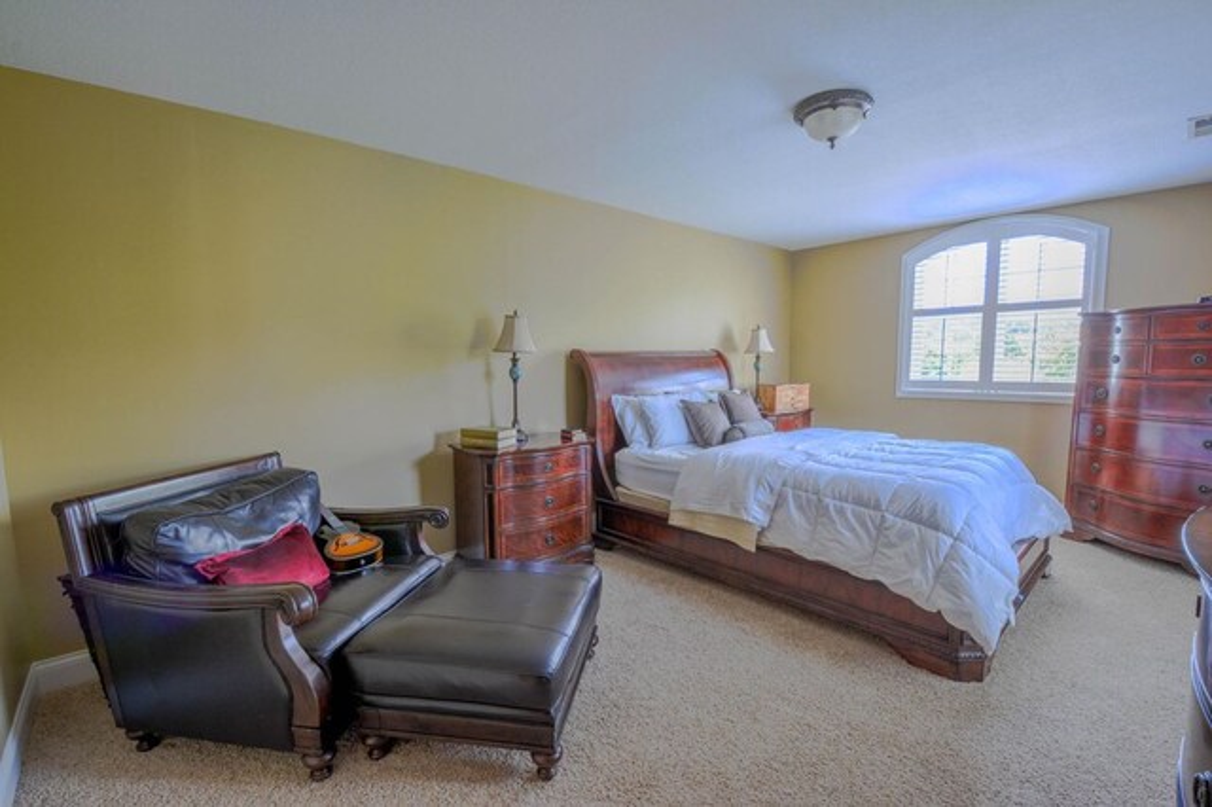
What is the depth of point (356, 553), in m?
2.234
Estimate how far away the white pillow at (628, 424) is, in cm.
382.8
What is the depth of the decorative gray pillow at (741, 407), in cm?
419.7
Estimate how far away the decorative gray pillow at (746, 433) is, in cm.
393.9
